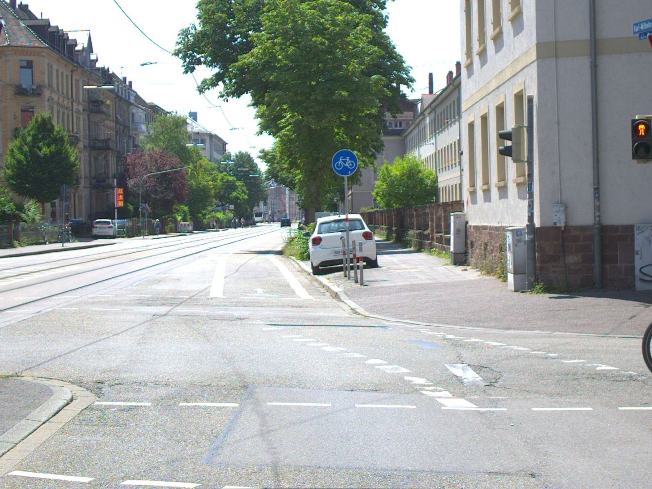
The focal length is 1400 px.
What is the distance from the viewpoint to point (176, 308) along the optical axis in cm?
2289

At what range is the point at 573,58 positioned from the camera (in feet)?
75.8

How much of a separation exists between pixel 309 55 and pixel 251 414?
134 feet

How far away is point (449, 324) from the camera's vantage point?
20298 mm

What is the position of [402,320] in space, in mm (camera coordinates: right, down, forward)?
(1161, 1139, 21226)

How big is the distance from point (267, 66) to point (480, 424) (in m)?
49.6

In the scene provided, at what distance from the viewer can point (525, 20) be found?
2561 centimetres

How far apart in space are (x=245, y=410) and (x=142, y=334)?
7.08 m

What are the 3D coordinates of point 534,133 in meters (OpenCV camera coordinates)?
(3.86, -2.04, 25.86)

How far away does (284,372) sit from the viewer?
13.5m

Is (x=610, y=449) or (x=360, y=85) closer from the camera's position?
(x=610, y=449)

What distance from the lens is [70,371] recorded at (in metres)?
13.4

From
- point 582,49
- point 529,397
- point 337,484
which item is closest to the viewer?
point 337,484

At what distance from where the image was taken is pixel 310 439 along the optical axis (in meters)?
9.70

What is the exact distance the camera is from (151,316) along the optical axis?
824 inches

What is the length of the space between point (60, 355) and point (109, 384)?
2.66 metres

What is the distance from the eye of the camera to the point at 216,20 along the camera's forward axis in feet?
200

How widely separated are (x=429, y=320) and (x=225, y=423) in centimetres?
1087

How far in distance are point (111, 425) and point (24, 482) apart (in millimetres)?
2078

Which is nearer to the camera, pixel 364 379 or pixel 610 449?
pixel 610 449

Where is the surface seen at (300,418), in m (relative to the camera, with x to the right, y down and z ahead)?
(-0.19, 1.31, 10.56)

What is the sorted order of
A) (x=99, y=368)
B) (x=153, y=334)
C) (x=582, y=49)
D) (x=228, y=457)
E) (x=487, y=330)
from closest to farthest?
1. (x=228, y=457)
2. (x=99, y=368)
3. (x=153, y=334)
4. (x=487, y=330)
5. (x=582, y=49)
